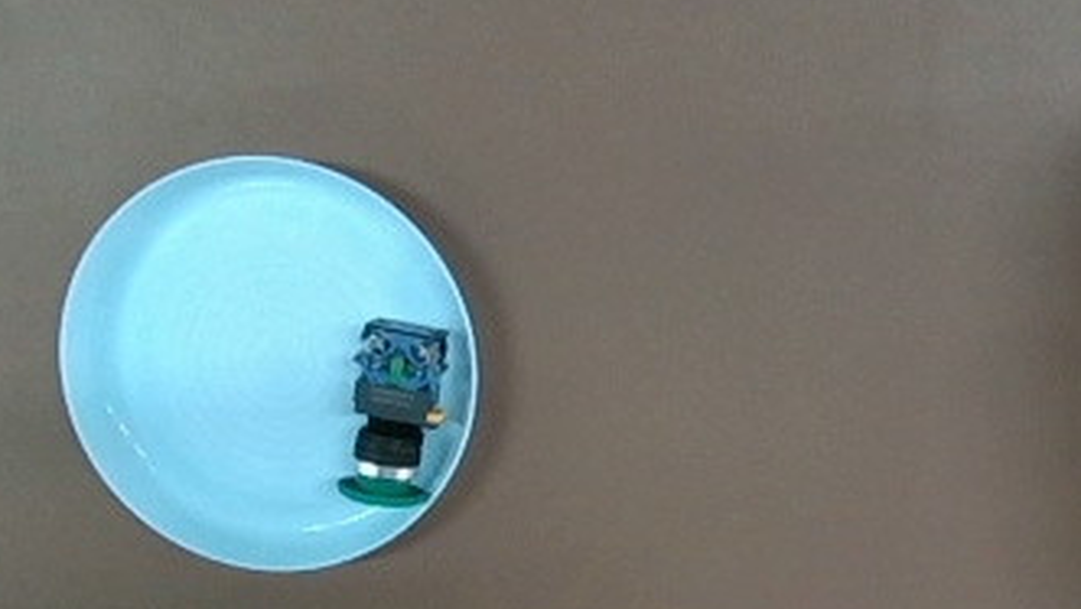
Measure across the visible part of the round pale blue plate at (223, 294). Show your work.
Real span ≈ 18.2 cm
Edge pixels: (268, 157), (268, 568)
Apparent span = 568 - 157 = 411 px
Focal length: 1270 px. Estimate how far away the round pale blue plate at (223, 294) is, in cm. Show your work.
Distance from the camera = focal length · real span / apparent span = 1270 · 18.2 / 411 = 56.2 cm
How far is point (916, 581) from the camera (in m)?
0.579
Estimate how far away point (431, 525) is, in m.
0.580
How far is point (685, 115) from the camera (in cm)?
54.1
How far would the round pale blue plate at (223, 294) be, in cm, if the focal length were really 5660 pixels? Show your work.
Distance from the camera = focal length · real span / apparent span = 5660 · 18.2 / 411 = 250.6 cm
